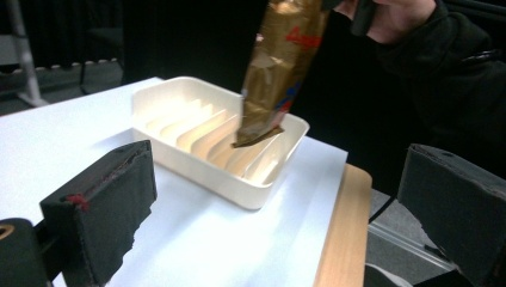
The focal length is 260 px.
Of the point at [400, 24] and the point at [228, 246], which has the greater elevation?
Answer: the point at [400, 24]
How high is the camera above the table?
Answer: 24.1cm
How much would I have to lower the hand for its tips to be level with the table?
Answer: 18.1cm
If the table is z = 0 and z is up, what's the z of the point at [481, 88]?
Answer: 20.7cm
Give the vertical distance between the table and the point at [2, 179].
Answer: 0.0cm
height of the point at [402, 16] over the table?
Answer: 25.7cm
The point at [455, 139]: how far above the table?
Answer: 13.8cm
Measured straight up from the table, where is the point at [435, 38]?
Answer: 24.5cm
